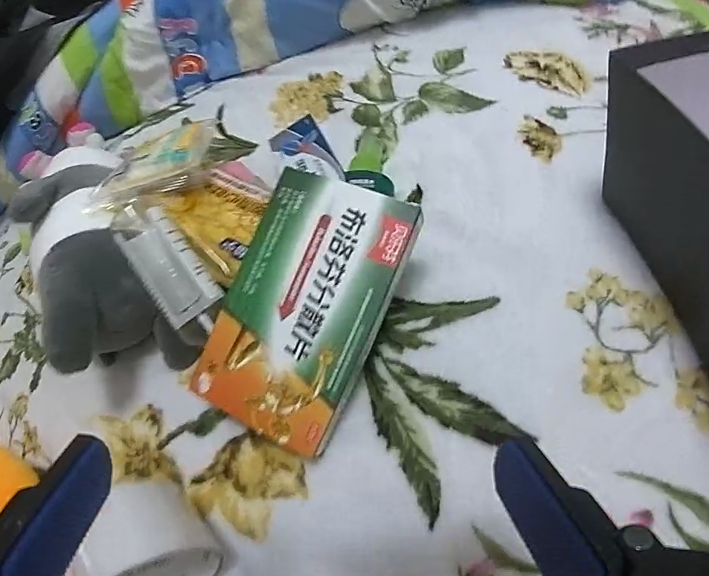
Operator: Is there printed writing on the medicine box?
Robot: Yes, there is.
Operator: Determine whether pixel <42, 95> or pixel <667, 135> is closer to the camera.
Robot: Pixel <667, 135>.
Operator: What depth would a depth sensor at the camera report for the medicine box @ <311, 307>? No need to be exact. Say it as you would aloud.
Robot: Twenty-four centimetres.
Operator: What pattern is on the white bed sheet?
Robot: Yellow flowers and green leaves
Operator: Checking: how far is the grey plush @ <95, 300> from my camera right now? No need to be exact. Say it as you would aloud.
Robot: Twenty-six centimetres.
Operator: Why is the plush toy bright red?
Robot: The plush toy isn't bright red; it is mostly grey and white.
Operator: Roughly how far is the grey plush @ <95, 300> from the medicine box @ <311, 307> in the actual scene? No need to be exact. Say it as you would aloud.
Robot: Fourteen centimetres.
